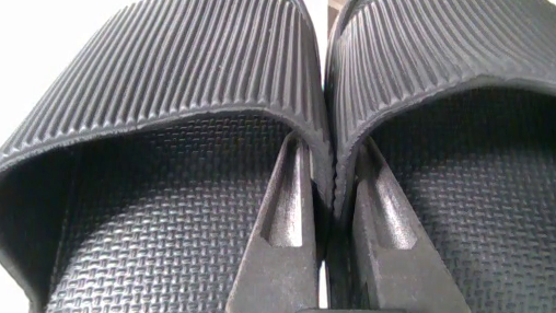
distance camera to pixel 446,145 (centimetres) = 11.6
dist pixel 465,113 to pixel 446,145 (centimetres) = 1.6
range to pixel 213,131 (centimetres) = 12.3
